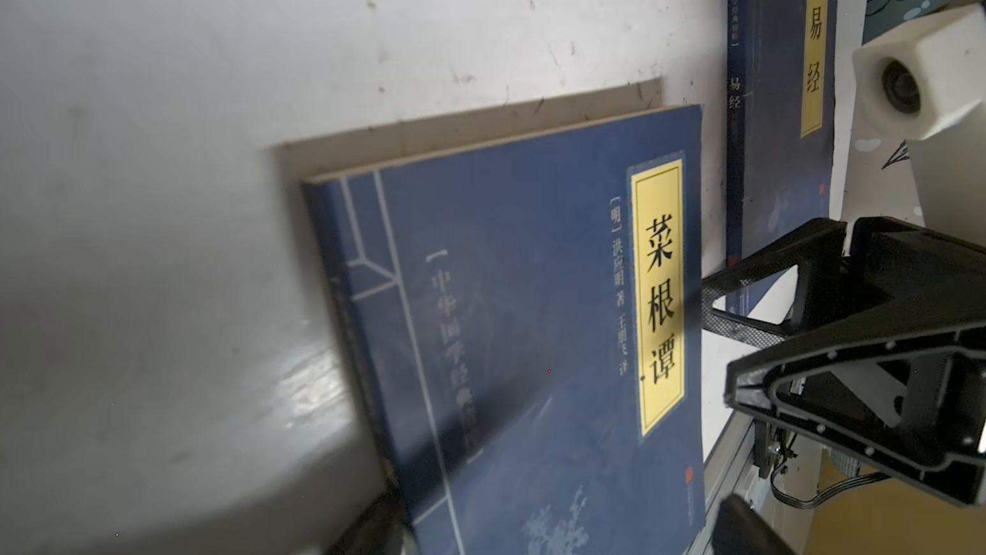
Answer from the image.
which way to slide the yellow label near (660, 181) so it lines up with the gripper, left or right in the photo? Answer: left
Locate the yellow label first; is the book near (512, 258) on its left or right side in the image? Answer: left
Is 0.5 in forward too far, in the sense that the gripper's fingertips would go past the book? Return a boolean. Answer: false
